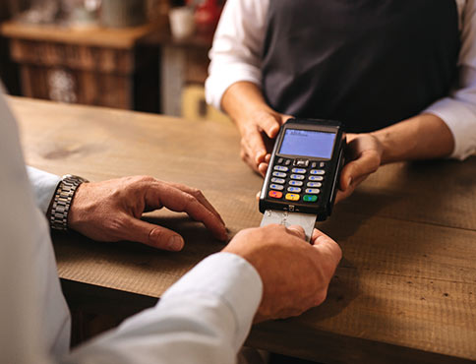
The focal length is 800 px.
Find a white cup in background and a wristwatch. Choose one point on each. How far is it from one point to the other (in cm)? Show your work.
White cup in background: pixel (182, 22), depth ≈ 197.8 cm
Wristwatch: pixel (64, 201), depth ≈ 87.9 cm
Gap across the image ≈ 41.9 cm
Depth gap = 197.8 − 87.9 = 109.9 cm
Straight-line distance = √(gap across the image² + depth gap²) = √(41.9² + 109.9²) = 117.6 cm
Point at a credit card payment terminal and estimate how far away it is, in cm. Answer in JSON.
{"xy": [303, 173], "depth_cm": 90.2}
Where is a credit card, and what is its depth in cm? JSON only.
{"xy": [290, 220], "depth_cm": 86.6}
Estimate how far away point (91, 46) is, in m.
2.02
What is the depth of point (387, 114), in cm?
116.4
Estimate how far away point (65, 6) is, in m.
2.27
